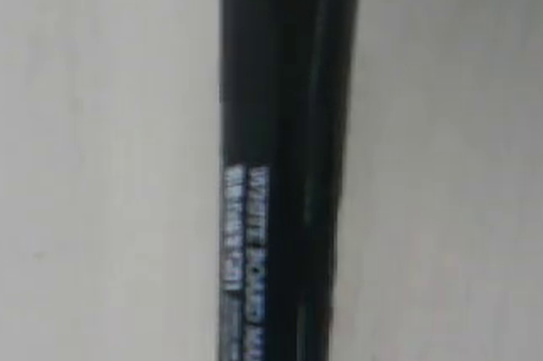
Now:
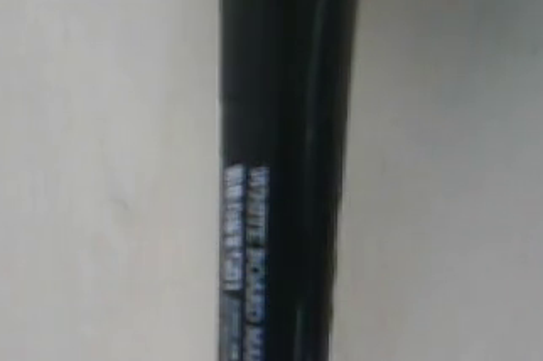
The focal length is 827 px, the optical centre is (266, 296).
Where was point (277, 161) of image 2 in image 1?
moved
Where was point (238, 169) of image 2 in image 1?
moved
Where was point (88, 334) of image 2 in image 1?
out of view
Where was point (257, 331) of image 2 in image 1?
moved
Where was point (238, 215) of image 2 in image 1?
moved
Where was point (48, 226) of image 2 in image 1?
out of view
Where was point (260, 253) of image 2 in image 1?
moved
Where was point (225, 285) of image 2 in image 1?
moved
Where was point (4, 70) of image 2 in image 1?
out of view
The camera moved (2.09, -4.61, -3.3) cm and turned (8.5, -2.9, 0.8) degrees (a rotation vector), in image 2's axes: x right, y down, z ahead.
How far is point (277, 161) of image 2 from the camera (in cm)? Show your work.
In image 1: it moved, so can't triangulate
Depth by eye: about 8.9 cm
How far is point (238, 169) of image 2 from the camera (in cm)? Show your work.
In image 1: it moved, so can't triangulate
Depth by eye: about 9.1 cm
